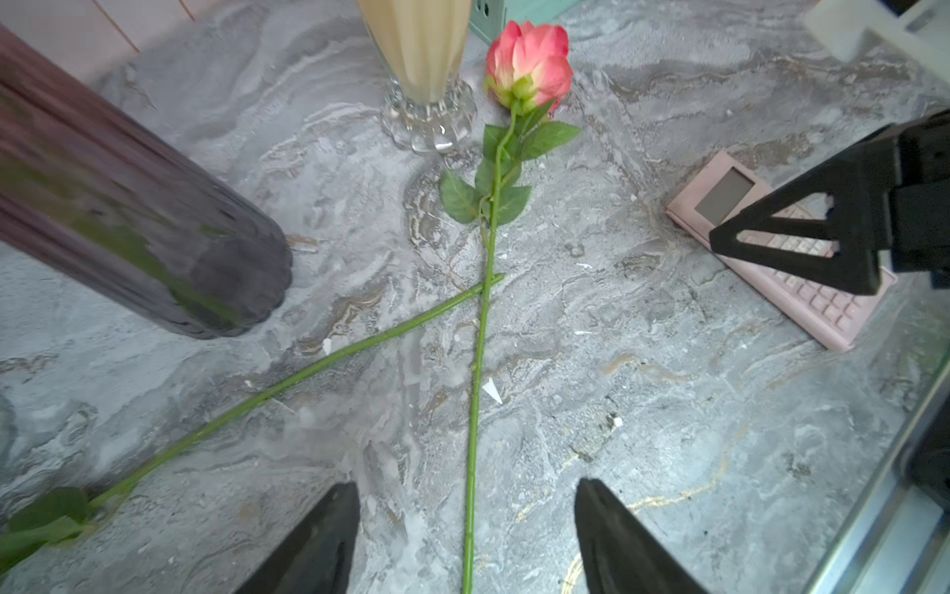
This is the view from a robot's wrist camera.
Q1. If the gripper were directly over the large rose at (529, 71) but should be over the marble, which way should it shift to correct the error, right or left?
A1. right

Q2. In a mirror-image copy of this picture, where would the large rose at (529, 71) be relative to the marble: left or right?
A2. right

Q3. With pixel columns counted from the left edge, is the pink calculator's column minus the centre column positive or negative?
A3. positive

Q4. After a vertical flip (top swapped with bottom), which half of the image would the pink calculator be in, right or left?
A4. right

